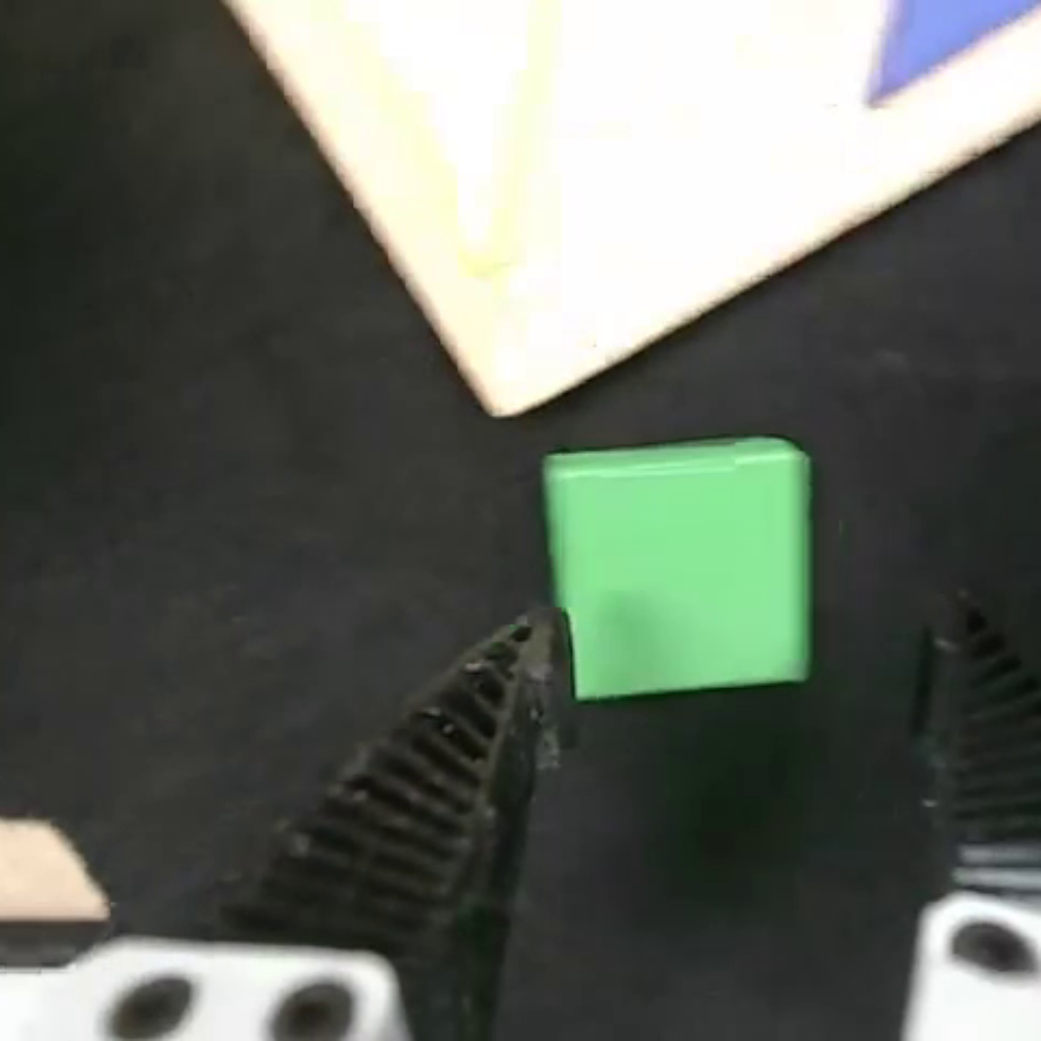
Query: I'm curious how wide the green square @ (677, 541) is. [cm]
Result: My estimate is 3.7 cm.
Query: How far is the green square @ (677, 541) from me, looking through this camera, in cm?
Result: Estimated at 13.9 cm.
